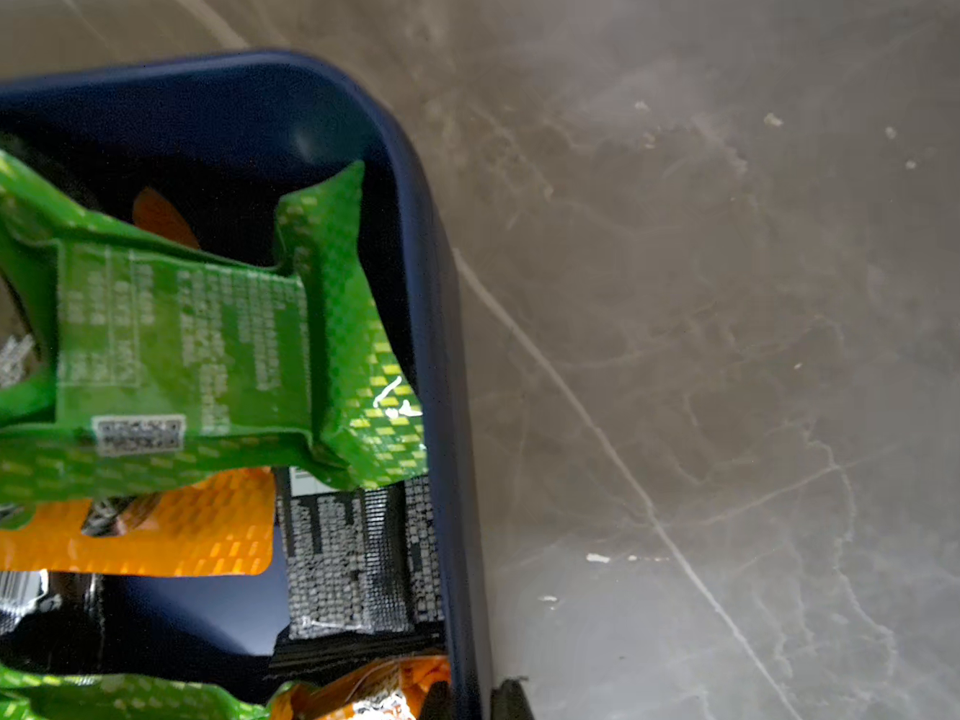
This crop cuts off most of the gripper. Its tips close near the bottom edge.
> How should I move — left/right, up/down — so the gripper aims at the green packet near x=213, y=365? In inches, please. Digits only. Use signs: + is left and down.
(1.9, -2.2)
> Sideways and up-down adjustment to point the claw at the QR code near x=127, y=434? In inches, please. Digits only. Use signs: + is left and down.
(2.4, -1.9)
> From where this photo was taken, how far away is the green packet near x=213, y=365? In inches, please. Digits only.
3.6
